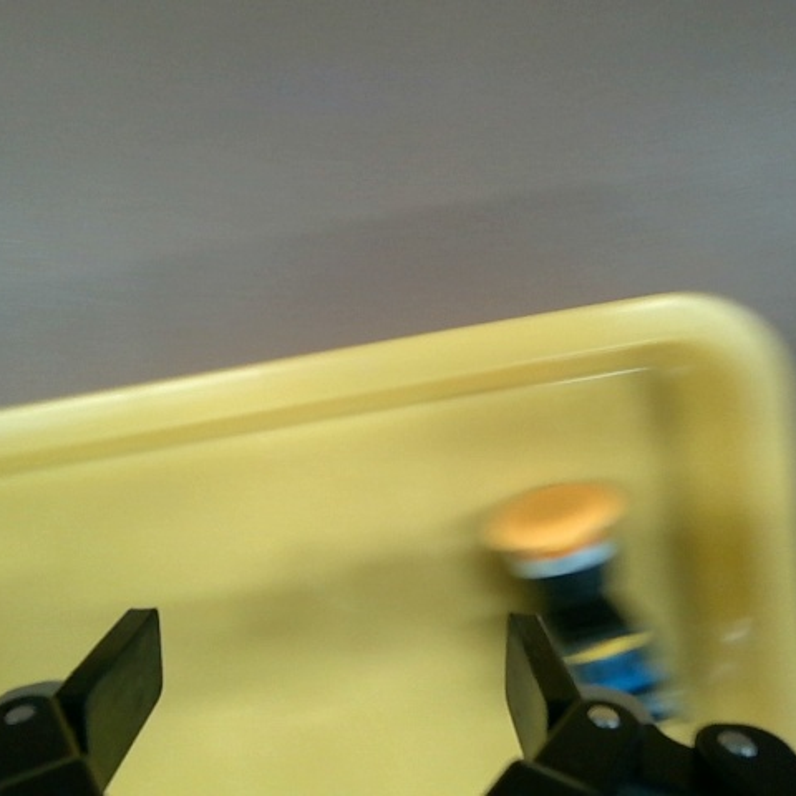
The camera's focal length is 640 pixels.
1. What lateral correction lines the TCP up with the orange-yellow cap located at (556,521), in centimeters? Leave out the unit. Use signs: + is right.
6.6
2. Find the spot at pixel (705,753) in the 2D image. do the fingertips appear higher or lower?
higher
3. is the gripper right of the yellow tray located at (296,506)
yes
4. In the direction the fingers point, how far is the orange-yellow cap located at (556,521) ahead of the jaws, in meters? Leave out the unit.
0.039
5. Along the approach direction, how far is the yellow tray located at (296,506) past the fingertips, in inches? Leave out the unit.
2.5
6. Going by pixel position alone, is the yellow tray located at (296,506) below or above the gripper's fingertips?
above
